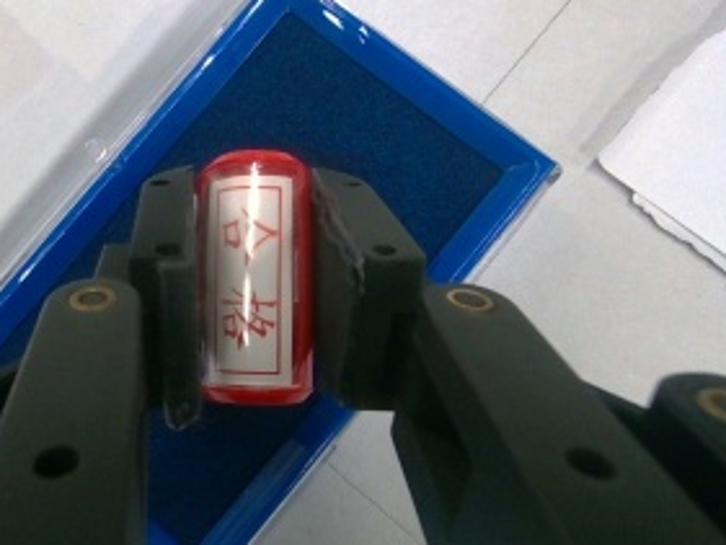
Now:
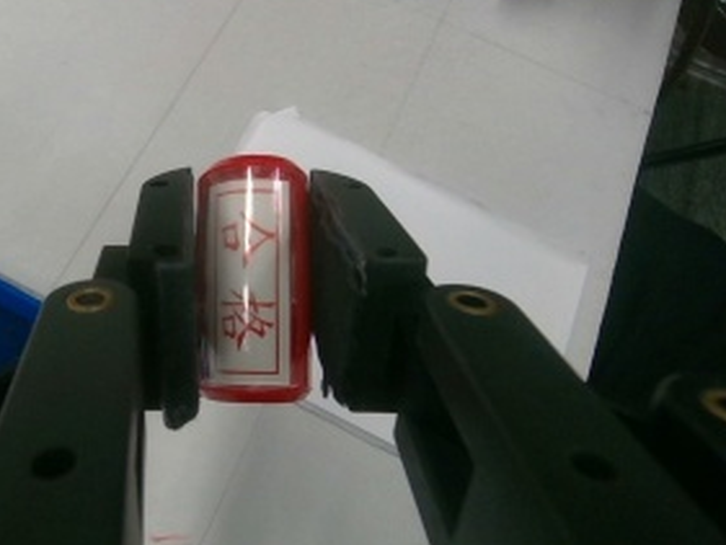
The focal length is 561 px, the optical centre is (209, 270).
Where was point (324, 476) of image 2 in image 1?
out of view
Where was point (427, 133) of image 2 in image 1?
out of view
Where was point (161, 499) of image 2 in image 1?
hidden
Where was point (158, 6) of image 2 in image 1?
out of view
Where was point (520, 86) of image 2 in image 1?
out of view
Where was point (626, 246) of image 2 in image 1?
out of view
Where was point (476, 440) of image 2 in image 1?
on the gripper
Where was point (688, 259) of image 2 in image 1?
out of view
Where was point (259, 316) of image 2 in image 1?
moved
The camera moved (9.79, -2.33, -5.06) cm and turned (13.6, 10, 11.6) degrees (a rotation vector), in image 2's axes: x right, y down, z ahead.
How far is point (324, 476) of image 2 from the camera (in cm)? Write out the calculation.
In image 1: out of view, so can't triangulate
Depth ~ 19.6 cm
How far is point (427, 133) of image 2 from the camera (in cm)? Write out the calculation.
In image 1: out of view, so can't triangulate
Depth ~ 24.8 cm
